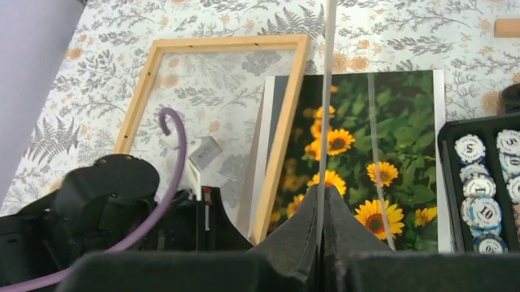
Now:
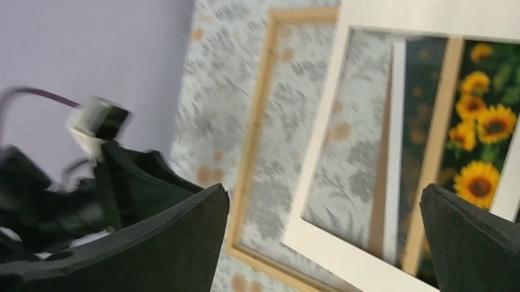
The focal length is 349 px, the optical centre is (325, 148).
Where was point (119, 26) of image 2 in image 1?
out of view
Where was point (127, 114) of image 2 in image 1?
moved
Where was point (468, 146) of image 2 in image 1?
[318, 157]
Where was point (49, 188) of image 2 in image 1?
moved
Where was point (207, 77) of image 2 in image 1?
[80, 94]
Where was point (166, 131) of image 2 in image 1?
[16, 146]
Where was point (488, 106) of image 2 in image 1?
[333, 129]
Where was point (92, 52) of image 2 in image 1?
out of view
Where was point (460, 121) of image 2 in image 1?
[314, 139]
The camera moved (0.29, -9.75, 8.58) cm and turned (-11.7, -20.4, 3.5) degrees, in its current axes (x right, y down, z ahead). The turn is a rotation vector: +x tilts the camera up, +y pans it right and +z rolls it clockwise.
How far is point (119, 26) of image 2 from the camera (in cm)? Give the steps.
Same point in image 1: out of view, so can't triangulate
Depth by eye ~ 68.4 cm
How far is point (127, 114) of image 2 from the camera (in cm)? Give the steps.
Same point in image 1: it moved, so can't triangulate
Depth by eye ~ 41.6 cm
